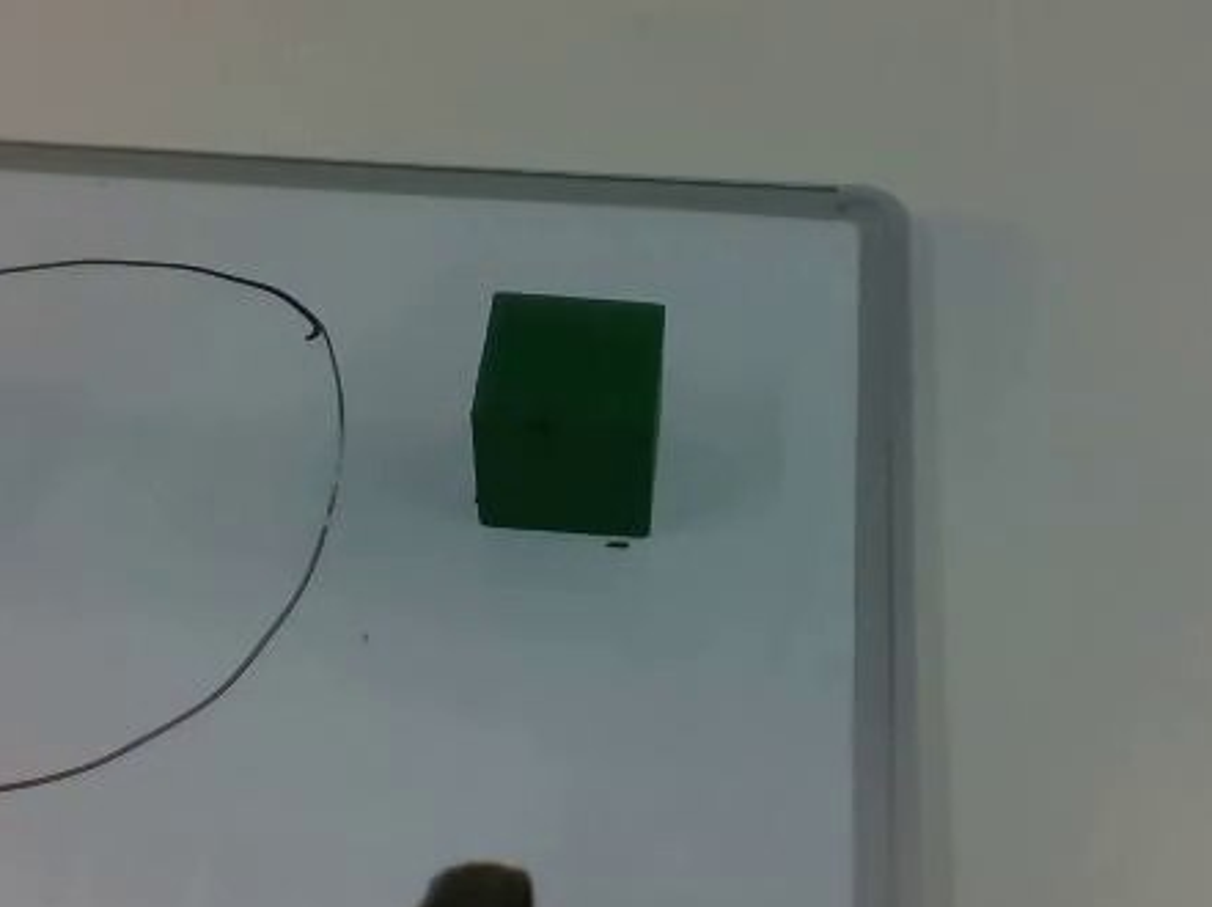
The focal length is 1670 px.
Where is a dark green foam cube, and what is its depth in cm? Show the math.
Position in the image: (564, 419)
Endpoints: (556, 528), (574, 298)
Apparent size = sqrt((574 - 556)**2 + (528 - 298)**2) = 231 px
Real size ~ 6.6 cm
Distance = focal length * real size / apparent size = 1670 * 6.6 / 231 = 47.7 cm
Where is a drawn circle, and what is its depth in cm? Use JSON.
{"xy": [9, 468], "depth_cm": 50.9}
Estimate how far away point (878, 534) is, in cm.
49.0
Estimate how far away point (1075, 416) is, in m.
0.524
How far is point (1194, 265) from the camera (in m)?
0.572
